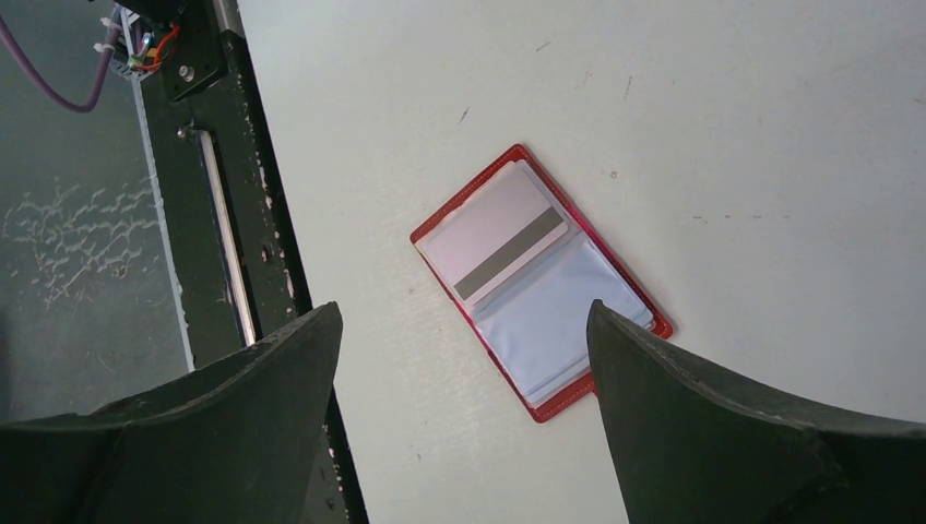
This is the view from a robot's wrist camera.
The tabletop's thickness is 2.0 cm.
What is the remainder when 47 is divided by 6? 5
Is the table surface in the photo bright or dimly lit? Bright, evenly lit
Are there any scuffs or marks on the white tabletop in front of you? Yes, the white tabletop has several small dark marks on it.
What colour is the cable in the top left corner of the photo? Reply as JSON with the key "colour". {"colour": "purple"}
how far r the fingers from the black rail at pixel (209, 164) Around 377 millimetres
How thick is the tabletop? 2.0 cm
